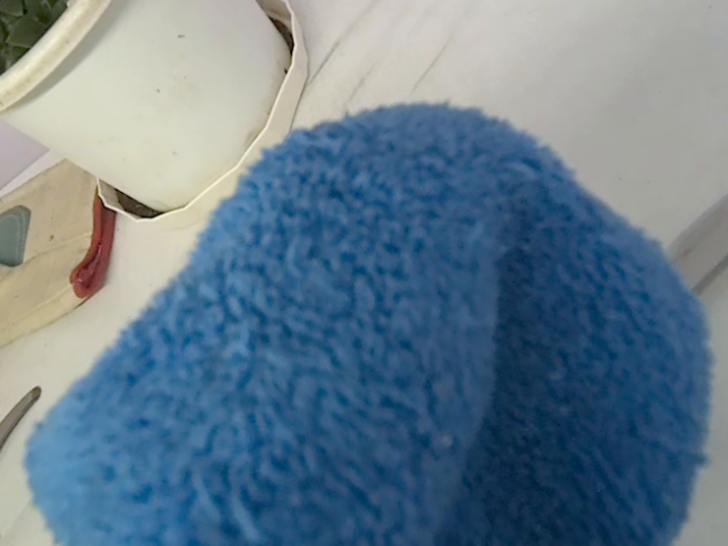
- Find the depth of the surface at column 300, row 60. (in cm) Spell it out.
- thirty-seven centimetres
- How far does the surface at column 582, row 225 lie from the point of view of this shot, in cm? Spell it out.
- eight centimetres
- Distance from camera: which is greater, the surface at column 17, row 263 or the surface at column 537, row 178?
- the surface at column 17, row 263
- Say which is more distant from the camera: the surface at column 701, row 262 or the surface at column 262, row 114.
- the surface at column 262, row 114
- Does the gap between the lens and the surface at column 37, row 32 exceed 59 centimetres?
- no
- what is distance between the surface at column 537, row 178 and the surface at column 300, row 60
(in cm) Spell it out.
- thirty-two centimetres
